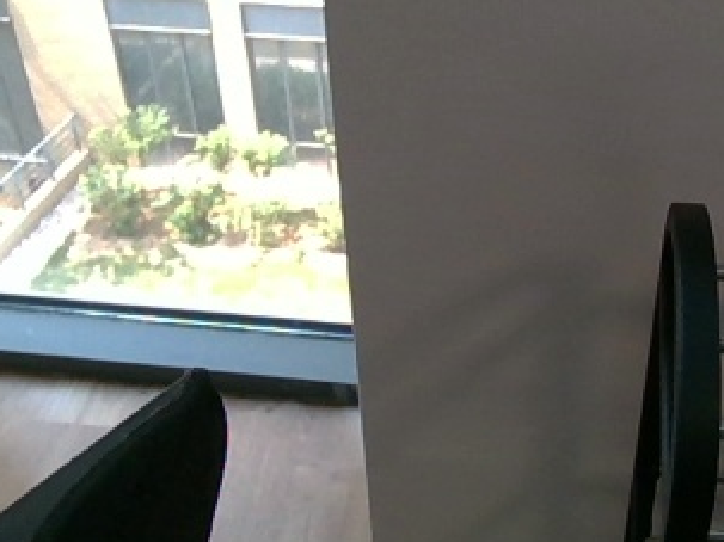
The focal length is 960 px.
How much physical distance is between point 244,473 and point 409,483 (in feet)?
1.619

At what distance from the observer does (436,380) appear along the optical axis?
2.073 ft

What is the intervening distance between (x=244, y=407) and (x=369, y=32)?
32.62 inches

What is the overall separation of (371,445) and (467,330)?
133mm

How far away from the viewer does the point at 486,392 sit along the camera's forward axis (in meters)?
0.628

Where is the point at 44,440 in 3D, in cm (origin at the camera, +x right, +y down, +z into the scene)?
(-37.6, 20.2, 123.9)

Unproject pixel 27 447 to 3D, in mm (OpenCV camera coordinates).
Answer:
(-394, 209, 1235)

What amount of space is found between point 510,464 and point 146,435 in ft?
1.969

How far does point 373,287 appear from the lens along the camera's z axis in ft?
1.959

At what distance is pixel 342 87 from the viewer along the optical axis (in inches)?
20.45

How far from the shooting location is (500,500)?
0.691 m

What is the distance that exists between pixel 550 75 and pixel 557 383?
21.4 cm

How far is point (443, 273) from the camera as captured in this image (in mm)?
578

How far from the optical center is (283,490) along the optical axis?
44.45 inches

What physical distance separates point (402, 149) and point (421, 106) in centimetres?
3.0

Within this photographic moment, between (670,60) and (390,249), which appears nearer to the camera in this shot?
(670,60)

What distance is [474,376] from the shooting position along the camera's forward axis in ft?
2.036

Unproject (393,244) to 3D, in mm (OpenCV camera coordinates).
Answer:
(20, -16, 575)

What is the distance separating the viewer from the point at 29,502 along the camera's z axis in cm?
8.4
